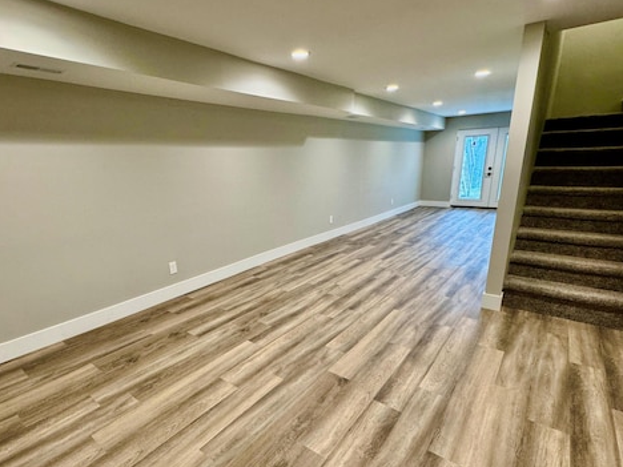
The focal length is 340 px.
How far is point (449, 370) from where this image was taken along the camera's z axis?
7.70ft

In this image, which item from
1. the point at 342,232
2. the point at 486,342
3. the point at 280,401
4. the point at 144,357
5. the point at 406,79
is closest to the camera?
the point at 280,401

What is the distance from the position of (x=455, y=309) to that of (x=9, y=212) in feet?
12.3

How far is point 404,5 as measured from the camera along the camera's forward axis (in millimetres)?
2395

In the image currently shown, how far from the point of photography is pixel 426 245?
5686 millimetres

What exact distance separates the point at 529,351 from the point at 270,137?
11.6 ft

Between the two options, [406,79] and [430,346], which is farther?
[406,79]

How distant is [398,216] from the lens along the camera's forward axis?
825cm

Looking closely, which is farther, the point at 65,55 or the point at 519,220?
the point at 519,220

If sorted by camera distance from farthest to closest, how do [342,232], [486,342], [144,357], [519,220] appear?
[342,232] → [519,220] → [486,342] → [144,357]

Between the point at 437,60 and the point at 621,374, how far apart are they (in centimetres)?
311

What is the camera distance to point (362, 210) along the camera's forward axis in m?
6.97

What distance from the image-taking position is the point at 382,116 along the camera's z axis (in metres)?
5.94

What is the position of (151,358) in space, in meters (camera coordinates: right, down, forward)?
(-1.20, 0.93, 2.30)

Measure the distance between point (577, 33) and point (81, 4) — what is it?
249 inches

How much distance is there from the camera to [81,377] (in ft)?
6.72

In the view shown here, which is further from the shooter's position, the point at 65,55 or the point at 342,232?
the point at 342,232

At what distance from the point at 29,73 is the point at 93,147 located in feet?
1.98

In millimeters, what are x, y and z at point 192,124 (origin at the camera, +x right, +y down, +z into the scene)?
(-1234, -1098, 3386)

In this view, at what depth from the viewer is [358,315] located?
311 centimetres

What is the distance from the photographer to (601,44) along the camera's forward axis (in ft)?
17.3

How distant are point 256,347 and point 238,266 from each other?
5.93 ft

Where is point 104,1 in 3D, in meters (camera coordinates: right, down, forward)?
(-1.26, -1.39, 2.01)
